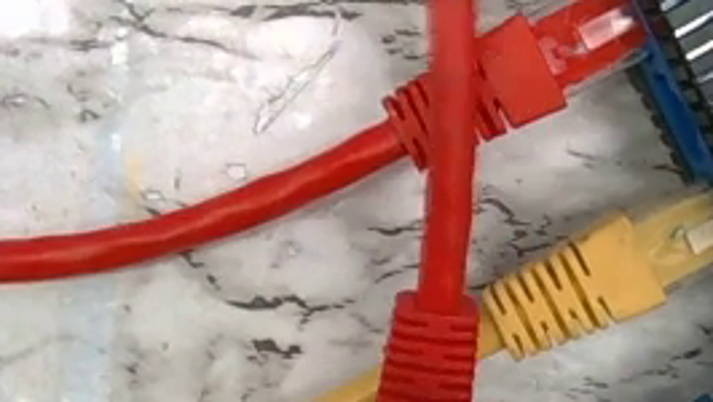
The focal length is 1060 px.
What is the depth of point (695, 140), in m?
0.138
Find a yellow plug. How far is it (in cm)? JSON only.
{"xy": [617, 269], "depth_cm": 13.7}
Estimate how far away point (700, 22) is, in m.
0.124
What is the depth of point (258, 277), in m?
0.150
